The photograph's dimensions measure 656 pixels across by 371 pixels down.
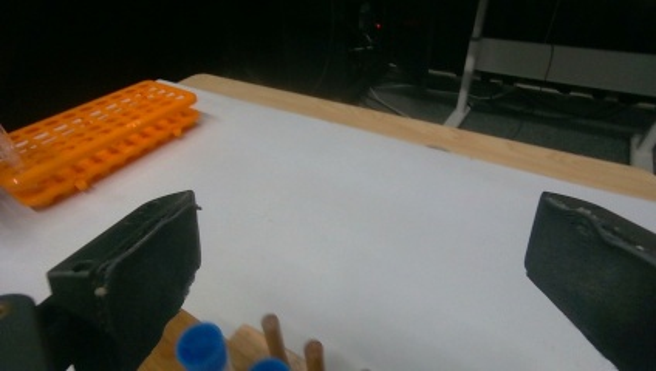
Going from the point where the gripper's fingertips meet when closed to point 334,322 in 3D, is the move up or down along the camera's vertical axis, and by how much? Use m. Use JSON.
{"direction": "down", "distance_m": 0.098}

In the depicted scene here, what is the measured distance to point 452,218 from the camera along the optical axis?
0.332m

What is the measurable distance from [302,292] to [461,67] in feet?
6.606

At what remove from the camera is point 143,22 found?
1.145 m

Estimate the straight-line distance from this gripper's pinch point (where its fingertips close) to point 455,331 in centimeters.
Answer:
18.6

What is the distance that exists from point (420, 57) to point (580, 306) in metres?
1.820

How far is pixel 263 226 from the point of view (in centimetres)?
33.7

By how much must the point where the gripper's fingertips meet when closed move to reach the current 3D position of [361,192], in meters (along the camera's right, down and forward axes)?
(0.028, 0.002, 0.257)

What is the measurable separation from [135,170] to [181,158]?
0.057m

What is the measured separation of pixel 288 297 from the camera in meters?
0.274

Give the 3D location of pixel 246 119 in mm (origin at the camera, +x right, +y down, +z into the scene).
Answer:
(-123, -100, 514)

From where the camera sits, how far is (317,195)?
0.370m

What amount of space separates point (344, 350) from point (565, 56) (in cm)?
166.6

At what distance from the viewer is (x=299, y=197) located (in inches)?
14.52

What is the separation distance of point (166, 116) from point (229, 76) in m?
1.306

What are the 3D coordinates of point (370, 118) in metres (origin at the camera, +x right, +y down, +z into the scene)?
(0.069, -0.107, 0.537)

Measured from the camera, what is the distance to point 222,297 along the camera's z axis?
0.277 meters

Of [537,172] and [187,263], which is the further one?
[537,172]

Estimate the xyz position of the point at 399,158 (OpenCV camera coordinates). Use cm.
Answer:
(8.9, -3.3, 41.5)

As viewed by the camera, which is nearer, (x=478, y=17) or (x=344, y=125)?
(x=344, y=125)

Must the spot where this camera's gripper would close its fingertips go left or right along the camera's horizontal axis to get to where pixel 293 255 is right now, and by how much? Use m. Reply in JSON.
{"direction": "left", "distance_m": 0.040}

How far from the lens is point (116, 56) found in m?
1.084

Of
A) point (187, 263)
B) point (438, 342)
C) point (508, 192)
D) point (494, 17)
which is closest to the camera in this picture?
point (187, 263)

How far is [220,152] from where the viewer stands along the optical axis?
446 mm

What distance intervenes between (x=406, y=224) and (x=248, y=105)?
347 millimetres

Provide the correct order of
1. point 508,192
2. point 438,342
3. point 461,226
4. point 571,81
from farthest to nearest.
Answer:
point 571,81
point 508,192
point 461,226
point 438,342

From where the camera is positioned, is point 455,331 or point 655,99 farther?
point 655,99
